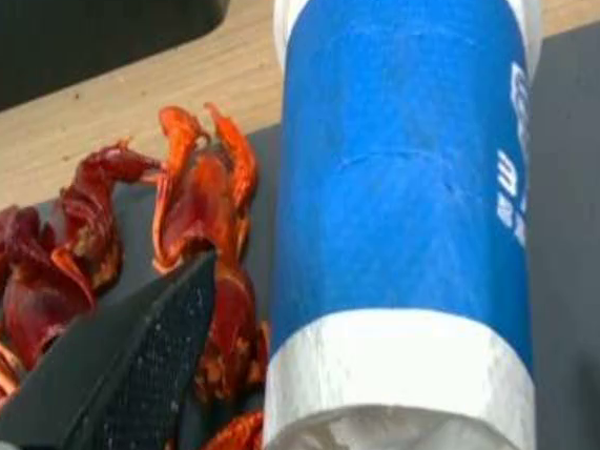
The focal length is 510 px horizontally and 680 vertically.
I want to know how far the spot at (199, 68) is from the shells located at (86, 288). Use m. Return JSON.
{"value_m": 0.191}
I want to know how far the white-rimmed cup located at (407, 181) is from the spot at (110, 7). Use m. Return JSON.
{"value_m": 0.345}
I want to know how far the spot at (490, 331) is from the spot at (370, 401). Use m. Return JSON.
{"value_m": 0.027}
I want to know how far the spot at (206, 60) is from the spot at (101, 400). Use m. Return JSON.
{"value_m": 0.316}
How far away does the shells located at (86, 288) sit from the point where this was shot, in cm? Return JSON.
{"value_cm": 20.6}
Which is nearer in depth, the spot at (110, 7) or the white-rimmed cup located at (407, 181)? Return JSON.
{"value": "white-rimmed cup located at (407, 181)"}
